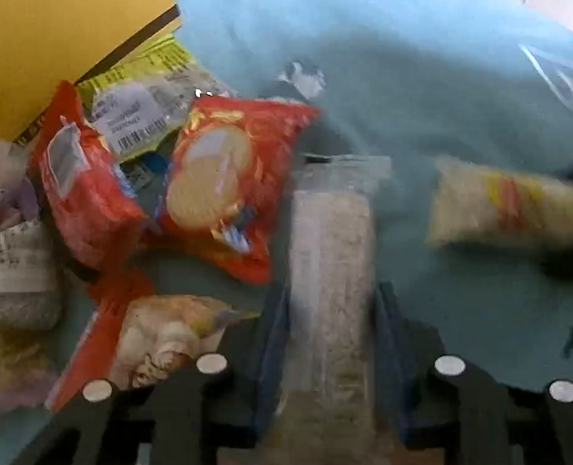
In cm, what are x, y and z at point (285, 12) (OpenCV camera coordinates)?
(-0.3, -13.7, 21.2)

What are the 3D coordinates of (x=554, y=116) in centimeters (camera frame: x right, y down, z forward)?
(13.0, -5.4, 14.6)

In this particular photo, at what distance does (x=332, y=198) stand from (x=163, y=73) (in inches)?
4.76

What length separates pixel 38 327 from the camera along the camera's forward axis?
13.3 centimetres

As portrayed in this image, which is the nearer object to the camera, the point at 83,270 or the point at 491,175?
the point at 491,175

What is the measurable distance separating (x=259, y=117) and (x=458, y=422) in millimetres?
130

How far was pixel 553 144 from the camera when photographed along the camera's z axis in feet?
0.461

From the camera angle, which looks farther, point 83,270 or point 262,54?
point 262,54

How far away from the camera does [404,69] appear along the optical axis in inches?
6.85

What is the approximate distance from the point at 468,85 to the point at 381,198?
7.8 centimetres

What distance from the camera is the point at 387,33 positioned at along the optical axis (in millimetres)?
188

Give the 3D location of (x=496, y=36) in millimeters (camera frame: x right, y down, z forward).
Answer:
(119, -112, 174)

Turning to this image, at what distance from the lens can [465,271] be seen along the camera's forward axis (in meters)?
0.130

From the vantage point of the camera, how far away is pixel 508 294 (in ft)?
0.400

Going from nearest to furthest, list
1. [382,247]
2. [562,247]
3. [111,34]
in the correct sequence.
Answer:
[562,247] < [382,247] < [111,34]

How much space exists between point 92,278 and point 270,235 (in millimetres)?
80

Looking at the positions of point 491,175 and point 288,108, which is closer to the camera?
point 491,175

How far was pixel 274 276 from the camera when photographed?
5.66 inches

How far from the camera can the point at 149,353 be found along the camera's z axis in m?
0.107

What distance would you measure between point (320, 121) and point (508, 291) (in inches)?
4.31

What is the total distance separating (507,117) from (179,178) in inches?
5.82

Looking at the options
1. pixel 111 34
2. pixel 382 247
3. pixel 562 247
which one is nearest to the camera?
pixel 562 247

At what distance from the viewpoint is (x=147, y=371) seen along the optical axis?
105mm
